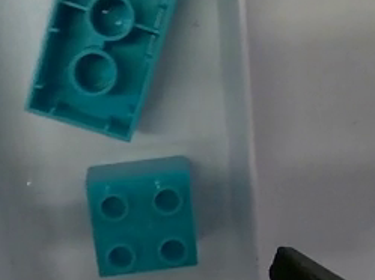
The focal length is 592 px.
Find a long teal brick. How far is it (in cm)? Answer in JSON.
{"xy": [108, 10], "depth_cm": 16.2}
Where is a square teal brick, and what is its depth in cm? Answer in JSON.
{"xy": [142, 215], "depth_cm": 17.9}
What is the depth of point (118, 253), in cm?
18.3
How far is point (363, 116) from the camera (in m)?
0.19
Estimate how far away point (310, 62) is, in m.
0.19
